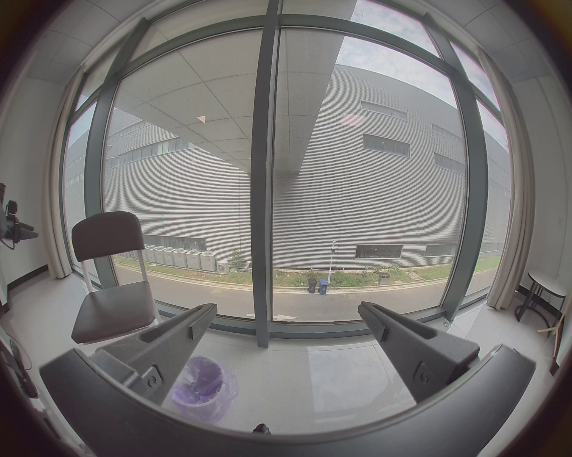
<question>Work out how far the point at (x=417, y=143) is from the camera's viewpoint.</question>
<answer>61.9 cm</answer>
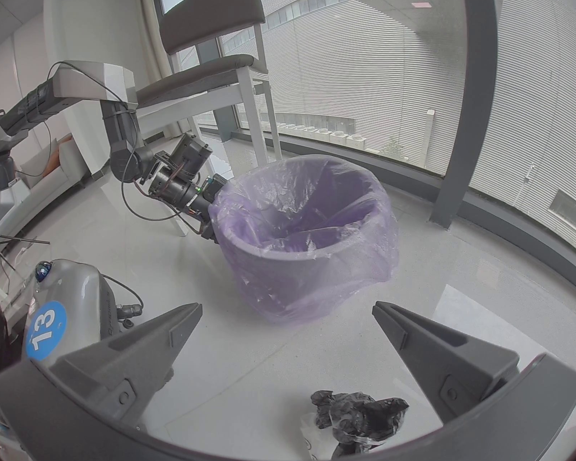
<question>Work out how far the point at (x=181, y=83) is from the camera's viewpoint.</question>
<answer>26.6 cm</answer>
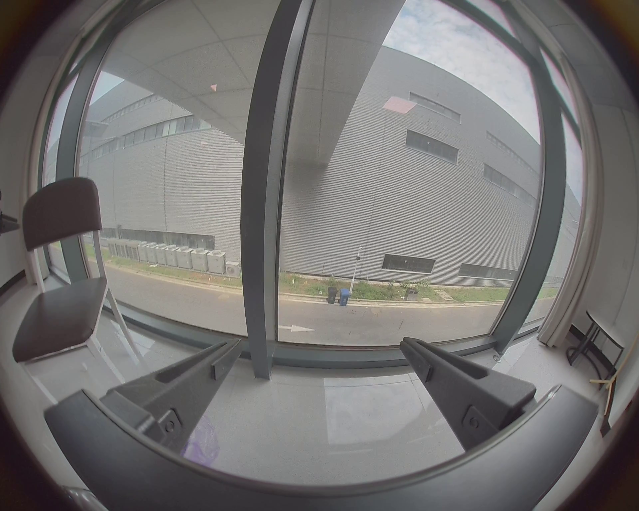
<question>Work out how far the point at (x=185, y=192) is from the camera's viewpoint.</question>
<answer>50.0 cm</answer>
